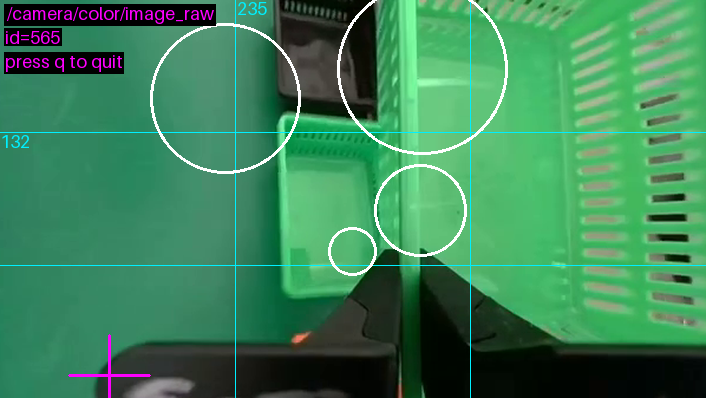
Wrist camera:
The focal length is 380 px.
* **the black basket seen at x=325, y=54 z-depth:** 44cm.
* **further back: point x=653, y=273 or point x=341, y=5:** Point x=341, y=5.
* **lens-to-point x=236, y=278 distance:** 33cm.
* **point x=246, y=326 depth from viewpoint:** 32cm.
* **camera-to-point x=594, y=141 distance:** 18cm.
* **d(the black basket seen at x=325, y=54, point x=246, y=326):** 30cm.
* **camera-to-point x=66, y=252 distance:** 30cm.
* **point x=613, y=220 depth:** 17cm.
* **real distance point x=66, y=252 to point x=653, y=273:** 37cm.
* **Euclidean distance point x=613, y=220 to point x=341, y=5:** 38cm.
